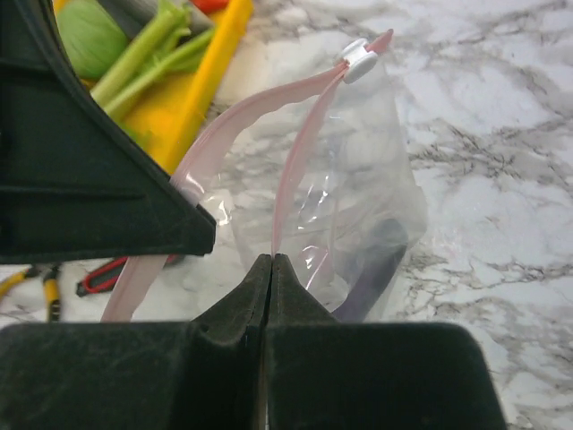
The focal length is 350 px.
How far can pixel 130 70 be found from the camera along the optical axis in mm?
422

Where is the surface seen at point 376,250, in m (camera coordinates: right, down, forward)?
(0.099, 0.038, 0.397)

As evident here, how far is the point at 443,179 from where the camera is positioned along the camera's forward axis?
397mm

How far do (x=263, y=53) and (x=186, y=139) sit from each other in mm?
158

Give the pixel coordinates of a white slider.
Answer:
(360, 59)

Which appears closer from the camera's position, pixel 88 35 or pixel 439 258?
pixel 439 258

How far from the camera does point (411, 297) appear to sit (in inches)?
15.06

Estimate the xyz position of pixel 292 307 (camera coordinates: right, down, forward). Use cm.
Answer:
(0.1, 2.3, 9.0)

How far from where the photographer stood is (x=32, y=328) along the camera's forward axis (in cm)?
3.4

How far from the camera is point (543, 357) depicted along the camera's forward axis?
353 mm

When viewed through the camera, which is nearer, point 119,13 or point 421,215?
point 421,215

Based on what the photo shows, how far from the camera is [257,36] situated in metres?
0.465

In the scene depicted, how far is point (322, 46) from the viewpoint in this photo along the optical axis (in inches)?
17.61

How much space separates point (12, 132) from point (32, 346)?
11.2cm

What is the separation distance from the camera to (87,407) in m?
0.029

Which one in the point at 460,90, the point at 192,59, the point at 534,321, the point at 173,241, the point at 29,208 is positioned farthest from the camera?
the point at 192,59

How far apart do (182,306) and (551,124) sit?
47.3cm

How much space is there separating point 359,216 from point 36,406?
389 mm
